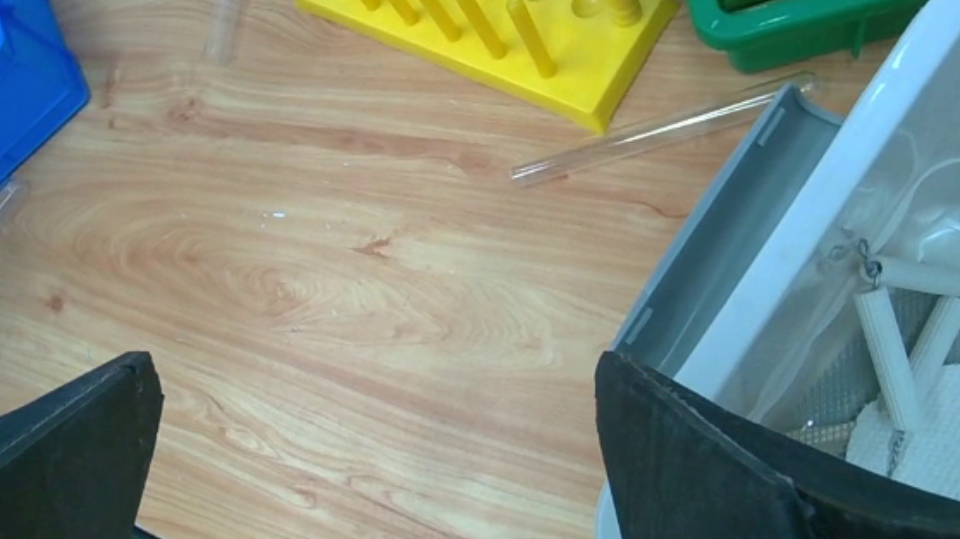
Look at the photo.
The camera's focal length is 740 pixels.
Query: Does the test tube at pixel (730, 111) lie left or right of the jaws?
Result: right
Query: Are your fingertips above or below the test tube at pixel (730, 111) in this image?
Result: below
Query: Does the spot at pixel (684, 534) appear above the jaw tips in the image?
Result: no
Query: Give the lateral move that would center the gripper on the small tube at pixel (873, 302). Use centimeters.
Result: 18 cm right
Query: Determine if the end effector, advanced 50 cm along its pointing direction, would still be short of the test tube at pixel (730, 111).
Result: no
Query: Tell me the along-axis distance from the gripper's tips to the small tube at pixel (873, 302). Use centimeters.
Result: approximately 8 cm
